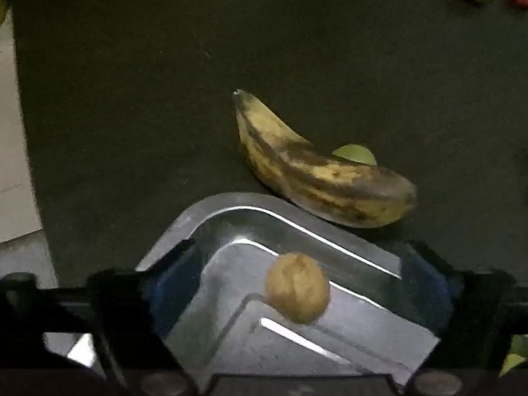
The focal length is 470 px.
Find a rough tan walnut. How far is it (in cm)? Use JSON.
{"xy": [296, 287], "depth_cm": 18.4}
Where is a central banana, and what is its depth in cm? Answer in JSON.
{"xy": [316, 172], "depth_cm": 20.7}
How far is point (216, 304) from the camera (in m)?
0.196
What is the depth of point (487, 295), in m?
0.093
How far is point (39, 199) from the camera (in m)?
0.212
